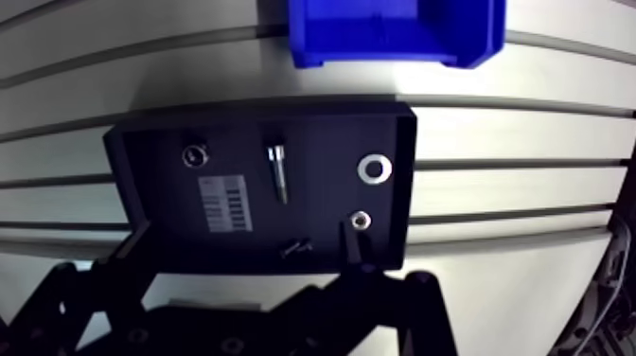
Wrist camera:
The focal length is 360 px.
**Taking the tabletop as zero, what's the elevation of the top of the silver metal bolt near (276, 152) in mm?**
~19 mm

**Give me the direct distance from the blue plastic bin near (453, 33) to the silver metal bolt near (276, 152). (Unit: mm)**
~135 mm

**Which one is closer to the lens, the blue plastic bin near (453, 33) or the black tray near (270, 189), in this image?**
the blue plastic bin

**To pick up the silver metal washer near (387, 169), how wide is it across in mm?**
~25 mm

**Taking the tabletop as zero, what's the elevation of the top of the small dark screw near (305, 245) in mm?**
~15 mm

